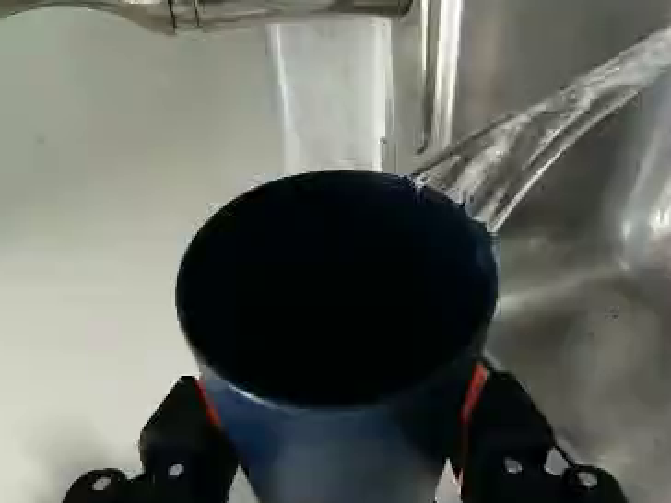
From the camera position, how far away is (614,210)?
377mm

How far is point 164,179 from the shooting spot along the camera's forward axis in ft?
1.423

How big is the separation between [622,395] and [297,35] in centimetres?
37.0

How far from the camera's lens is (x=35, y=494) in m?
0.571

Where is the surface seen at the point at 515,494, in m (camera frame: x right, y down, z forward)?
(0.046, 0.063, 0.109)

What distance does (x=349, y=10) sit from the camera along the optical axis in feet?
1.002

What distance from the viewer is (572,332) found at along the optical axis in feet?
1.038

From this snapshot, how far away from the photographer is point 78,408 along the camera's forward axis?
1.733ft

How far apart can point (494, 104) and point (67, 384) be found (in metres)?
0.534

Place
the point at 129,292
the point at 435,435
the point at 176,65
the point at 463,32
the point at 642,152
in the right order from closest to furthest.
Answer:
the point at 435,435
the point at 463,32
the point at 642,152
the point at 176,65
the point at 129,292

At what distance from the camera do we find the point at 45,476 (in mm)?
561

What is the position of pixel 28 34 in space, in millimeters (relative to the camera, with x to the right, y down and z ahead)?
(-235, -166, 346)

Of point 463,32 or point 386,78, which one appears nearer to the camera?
point 463,32

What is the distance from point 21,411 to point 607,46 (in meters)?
0.673

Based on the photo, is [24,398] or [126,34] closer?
[126,34]

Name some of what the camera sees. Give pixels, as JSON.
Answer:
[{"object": "slanting stream", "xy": [546, 133]}, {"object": "dark blue cup", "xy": [353, 502]}]

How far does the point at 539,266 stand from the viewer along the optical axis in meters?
0.368

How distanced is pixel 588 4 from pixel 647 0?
0.043 meters
